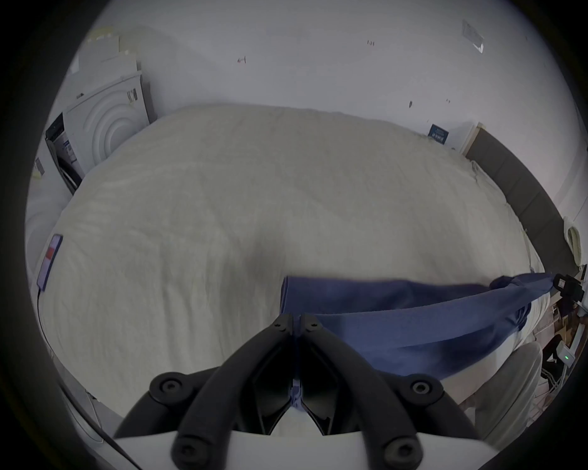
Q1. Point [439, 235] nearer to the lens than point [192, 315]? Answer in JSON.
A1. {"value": false}

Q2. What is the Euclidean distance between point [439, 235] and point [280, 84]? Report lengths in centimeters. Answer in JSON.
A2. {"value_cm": 98.4}

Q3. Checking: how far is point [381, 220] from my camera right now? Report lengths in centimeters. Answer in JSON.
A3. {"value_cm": 30.6}

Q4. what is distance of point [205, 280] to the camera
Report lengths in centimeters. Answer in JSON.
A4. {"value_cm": 21.1}

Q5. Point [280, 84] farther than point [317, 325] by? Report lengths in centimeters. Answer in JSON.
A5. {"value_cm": 63.3}

